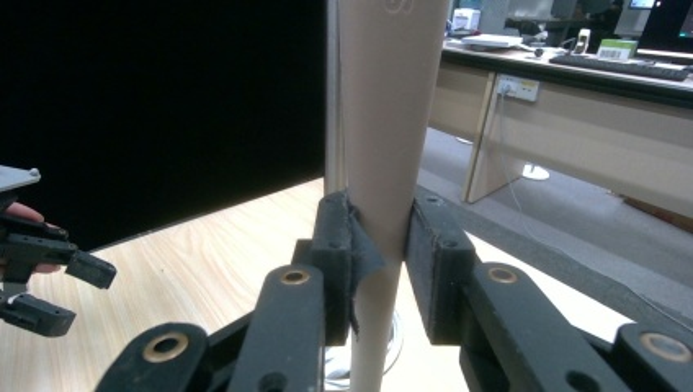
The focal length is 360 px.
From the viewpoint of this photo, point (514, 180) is 221 cm away.
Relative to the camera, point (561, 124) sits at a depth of 149 cm.
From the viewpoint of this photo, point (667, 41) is 145 cm away.
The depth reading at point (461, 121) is 188 cm.
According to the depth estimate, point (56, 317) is 27 cm from the camera.
